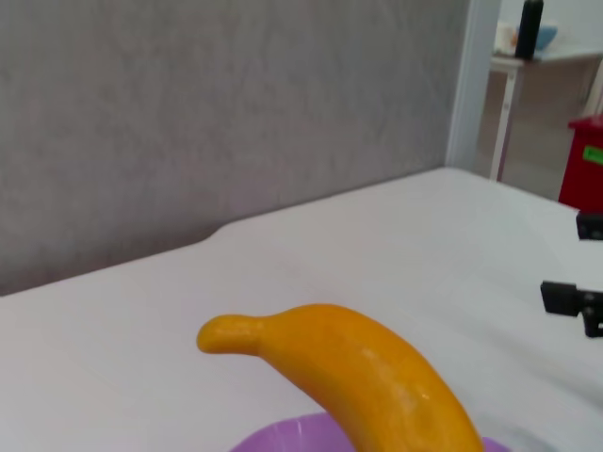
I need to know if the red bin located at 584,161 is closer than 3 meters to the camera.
yes
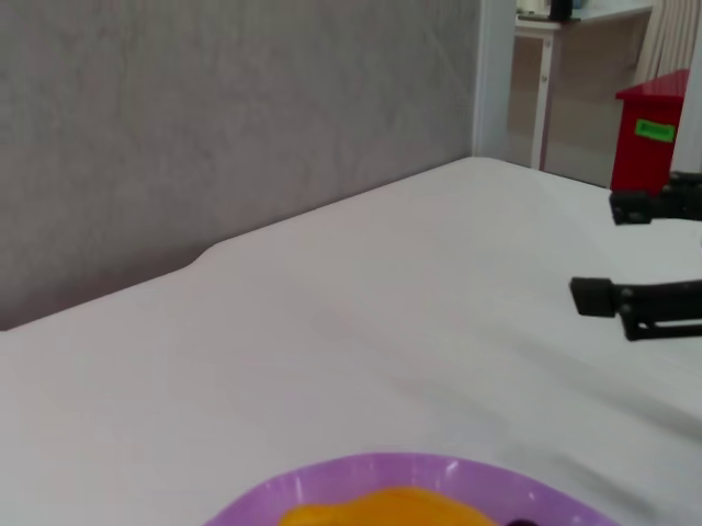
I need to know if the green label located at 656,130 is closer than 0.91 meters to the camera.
no
